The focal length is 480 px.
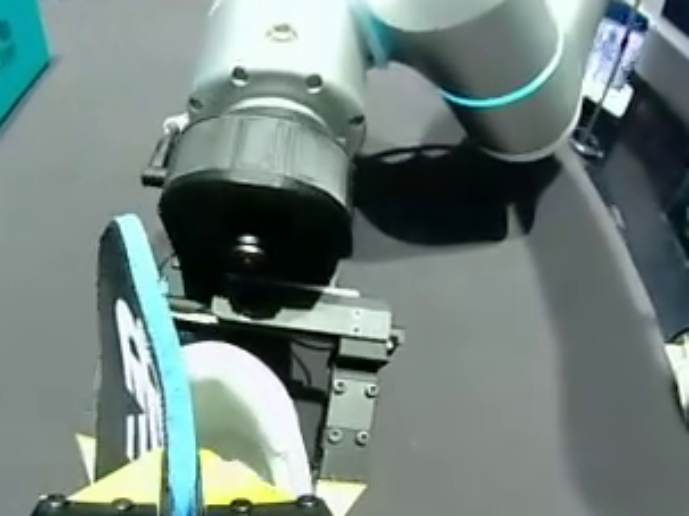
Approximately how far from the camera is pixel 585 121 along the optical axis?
2180mm

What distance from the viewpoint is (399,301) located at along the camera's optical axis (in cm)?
31.5

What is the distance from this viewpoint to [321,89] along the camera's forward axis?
21.7 cm

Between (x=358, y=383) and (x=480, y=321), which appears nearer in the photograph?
(x=358, y=383)

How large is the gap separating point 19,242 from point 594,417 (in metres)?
0.419

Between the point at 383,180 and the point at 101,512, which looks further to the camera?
the point at 383,180

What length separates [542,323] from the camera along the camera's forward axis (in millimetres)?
327

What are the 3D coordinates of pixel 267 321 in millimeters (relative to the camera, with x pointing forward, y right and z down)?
(193, -31, 26)

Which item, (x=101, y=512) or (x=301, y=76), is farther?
(x=301, y=76)

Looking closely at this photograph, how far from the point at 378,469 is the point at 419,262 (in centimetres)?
15.1

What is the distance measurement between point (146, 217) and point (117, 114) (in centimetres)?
14.8

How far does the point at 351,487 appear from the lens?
6.95 inches

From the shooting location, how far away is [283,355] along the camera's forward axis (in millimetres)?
270

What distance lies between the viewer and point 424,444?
0.828ft

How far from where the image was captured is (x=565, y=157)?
49.0 centimetres

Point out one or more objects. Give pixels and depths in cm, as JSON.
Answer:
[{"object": "insole", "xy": [146, 369], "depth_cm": 11.2}]

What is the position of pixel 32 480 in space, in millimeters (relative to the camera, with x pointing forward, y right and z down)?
(187, -150, 115)

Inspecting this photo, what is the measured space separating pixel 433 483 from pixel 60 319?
0.238 meters
